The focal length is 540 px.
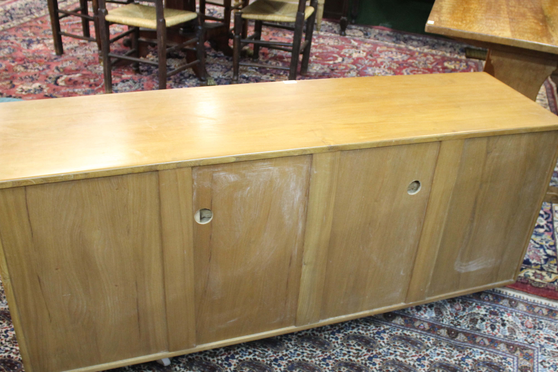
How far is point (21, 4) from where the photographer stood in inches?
186

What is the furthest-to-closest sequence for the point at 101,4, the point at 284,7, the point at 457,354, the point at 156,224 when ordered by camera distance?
the point at 284,7 > the point at 101,4 > the point at 457,354 > the point at 156,224

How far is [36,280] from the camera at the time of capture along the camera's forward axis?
4.27 ft

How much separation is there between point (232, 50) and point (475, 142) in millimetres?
2718

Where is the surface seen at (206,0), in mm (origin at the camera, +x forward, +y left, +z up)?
(5354, 708, 1816)

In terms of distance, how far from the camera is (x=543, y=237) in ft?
7.58

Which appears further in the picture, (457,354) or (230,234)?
(457,354)

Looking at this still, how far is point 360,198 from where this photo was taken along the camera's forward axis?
59.7 inches

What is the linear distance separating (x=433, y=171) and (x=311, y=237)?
0.40 meters

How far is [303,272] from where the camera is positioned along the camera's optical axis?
1.57 m

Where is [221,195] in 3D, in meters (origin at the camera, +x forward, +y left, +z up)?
(1.36, 0.14, -0.02)

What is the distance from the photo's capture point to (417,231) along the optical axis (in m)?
1.65

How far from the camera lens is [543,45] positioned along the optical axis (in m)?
2.08

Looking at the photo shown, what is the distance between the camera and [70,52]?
3.88m

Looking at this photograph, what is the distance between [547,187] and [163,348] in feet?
4.22

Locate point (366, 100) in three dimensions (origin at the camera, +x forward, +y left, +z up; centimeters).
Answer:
(169, -27, 27)

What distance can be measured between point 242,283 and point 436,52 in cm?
351

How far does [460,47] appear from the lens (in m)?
4.59

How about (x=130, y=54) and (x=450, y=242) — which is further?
(x=130, y=54)

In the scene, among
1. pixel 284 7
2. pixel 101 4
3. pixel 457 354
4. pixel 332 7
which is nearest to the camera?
pixel 457 354

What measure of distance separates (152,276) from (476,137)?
3.18 feet

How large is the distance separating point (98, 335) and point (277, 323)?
51 centimetres

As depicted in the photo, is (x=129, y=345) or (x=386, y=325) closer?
(x=129, y=345)
